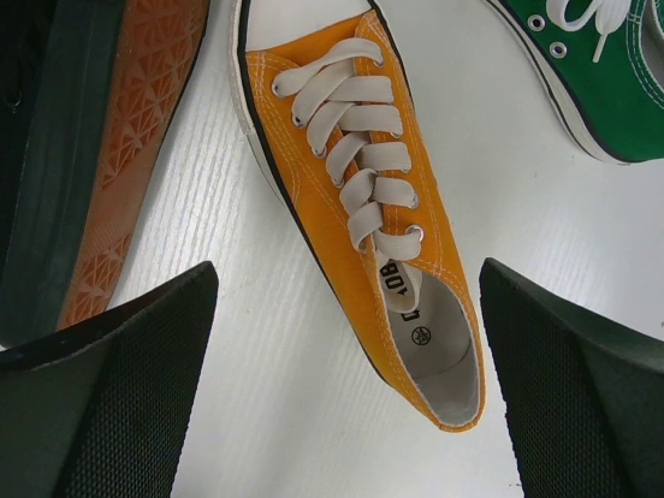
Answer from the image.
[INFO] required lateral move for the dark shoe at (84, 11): left
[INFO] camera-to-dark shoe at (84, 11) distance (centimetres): 16.1
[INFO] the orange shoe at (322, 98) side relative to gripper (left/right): left
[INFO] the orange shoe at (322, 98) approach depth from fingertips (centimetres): 9.6
